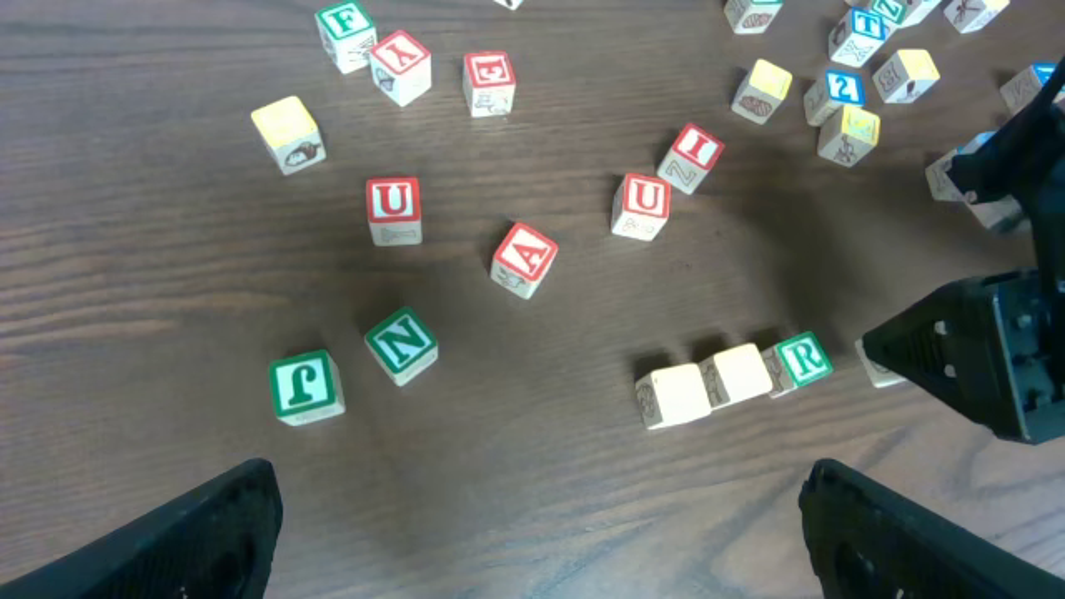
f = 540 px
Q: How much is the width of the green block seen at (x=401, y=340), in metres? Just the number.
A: 0.031
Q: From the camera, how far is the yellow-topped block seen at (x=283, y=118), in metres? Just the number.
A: 0.324
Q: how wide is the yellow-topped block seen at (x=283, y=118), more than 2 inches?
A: No.
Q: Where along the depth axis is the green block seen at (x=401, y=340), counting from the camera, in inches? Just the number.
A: 11.4
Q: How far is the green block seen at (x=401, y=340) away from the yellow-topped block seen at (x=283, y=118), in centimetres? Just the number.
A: 15.7
